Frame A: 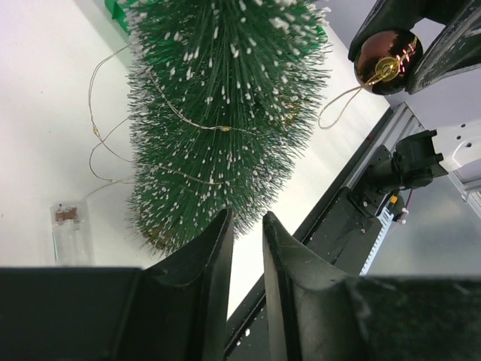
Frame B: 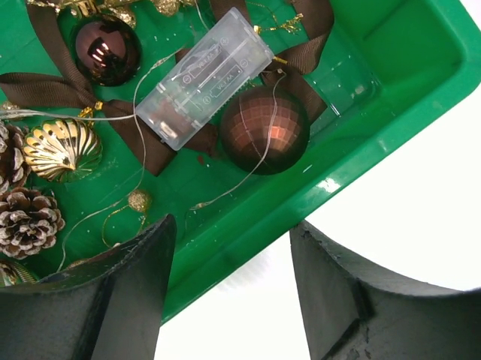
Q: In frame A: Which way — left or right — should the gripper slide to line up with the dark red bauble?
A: right
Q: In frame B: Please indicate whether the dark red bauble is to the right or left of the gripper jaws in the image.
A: left
